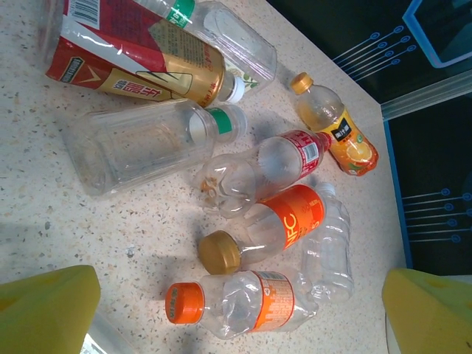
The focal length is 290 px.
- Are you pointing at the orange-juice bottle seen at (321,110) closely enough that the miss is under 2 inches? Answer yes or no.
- No.
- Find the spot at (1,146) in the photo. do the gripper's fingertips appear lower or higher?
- Lower.
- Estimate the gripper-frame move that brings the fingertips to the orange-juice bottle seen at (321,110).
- Right by 4.8 inches, down by 1.4 inches and forward by 14.4 inches.
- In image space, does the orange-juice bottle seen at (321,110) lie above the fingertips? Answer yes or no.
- Yes.
